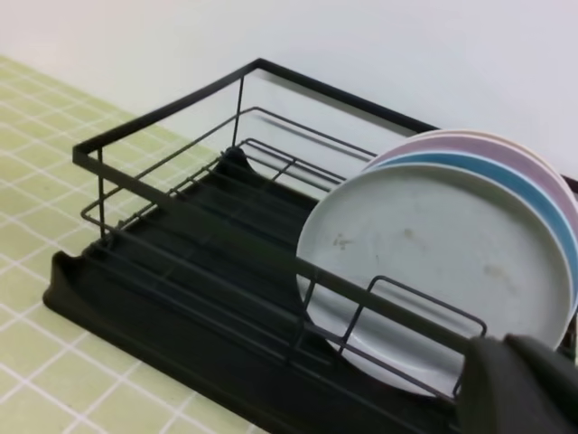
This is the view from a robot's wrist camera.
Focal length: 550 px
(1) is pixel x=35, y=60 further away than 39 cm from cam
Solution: yes
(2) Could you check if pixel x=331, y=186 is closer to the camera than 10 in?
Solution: no
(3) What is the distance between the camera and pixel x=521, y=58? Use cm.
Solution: It's roughly 49.7 cm from the lens.
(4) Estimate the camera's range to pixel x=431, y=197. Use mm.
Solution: Looks like 380 mm.
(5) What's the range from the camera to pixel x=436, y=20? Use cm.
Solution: It's about 51.2 cm away.
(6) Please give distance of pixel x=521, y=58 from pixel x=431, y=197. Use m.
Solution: The distance is about 0.210 m.
